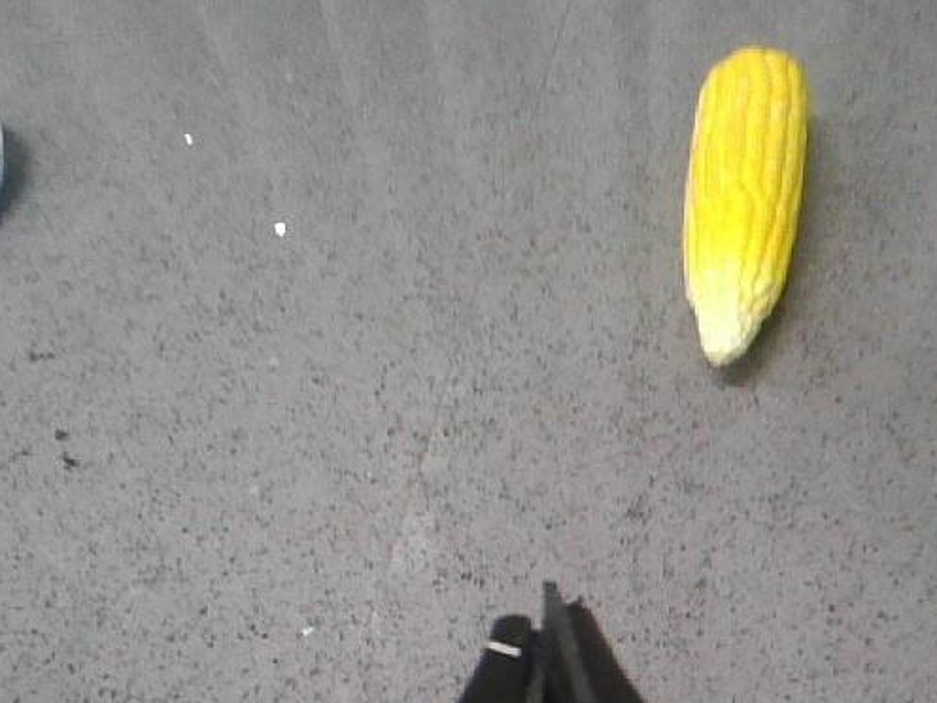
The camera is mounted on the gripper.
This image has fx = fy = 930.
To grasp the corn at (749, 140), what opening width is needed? 4.5 centimetres
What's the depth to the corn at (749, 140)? 39.8 centimetres
